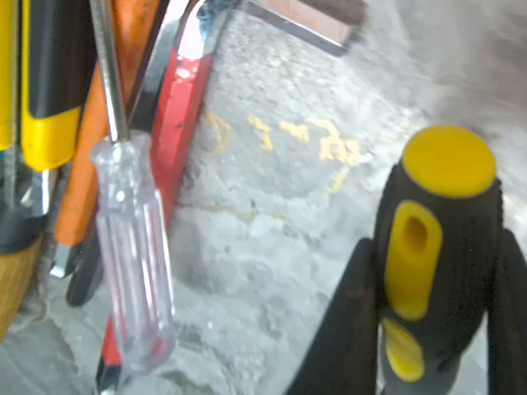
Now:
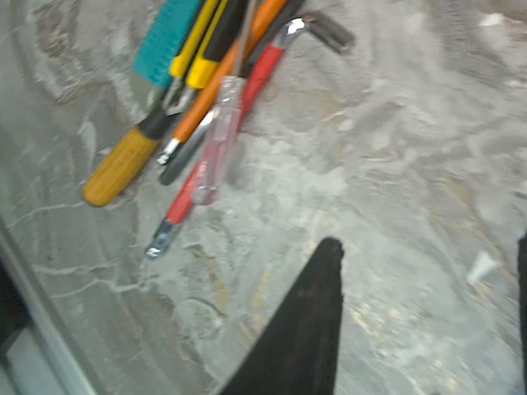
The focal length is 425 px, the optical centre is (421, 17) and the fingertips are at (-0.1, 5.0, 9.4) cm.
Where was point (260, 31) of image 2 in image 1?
[142, 27]
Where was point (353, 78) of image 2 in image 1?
[377, 89]
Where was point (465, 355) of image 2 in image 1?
out of view
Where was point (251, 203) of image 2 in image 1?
[242, 312]
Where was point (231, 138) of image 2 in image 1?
[160, 237]
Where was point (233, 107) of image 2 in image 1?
[141, 198]
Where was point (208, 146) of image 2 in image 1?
[119, 268]
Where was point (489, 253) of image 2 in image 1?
out of view
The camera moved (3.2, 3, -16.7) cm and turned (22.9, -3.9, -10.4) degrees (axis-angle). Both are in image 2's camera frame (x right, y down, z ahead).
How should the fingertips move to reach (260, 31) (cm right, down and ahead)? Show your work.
Match in image 1: (142, 27)
Lens distortion: small
Corrected for the turn = (142, 27) rotated by (-22.9, 3.9, 10.4) degrees = (152, 151)
Shift in y = 151 - 31 = 120 px
Pixels from centre = 151 - 17 = 134 px
Depth = (focal length × move down - pixels from centre × move ahead) / shift = (425 × 3 - 134 × (-16.7)) / 120 = (1275 - (-2237.8)) / 120 = 3512.8 / 120 = 29.3 cm
Right of the camera = (x - centre x) × depth / focal length = (260 - 421) × 29.3 / 425 = -11.1 cm
Down from the camera = (y - centre y) × depth / focal length = (31 - 17) × 29.3 / 425 = 1.0 cm
From the fingertips = (right, down, depth) - fingertips = (-11.1, 1.0, 29.3) - (-0.1, 5.0, 9.4) = (-11.0, -4.0, 19.9) cm
Between the fingers? no
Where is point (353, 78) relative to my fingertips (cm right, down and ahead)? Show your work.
Match in image 1: (377, 89)
Lens distortion: small
Corrected for the turn = (377, 89) rotated by (-22.9, 3.9, 10.4) degrees = (370, 277)
Shift in y = 277 - 78 = 199 px
Pixels from centre = 277 - 17 = 260 px
Depth = (focal length × move down - pixels from centre × move ahead) / shift = (425 × 3 - 260 × (-16.7)) / 199 = (1275 - (-4342)) / 199 = 5617 / 199 = 28.2 cm
Right of the camera ≈ -4.5 cm
Down from the camera ≈ 3.8 cm
From the fingertips = (right, down, depth) - fingertips = (-4.5, 3.8, 28.2) - (-0.1, 5.0, 9.4) = (-4.4, -1.2, 18.8) cm
Between the fingers? no
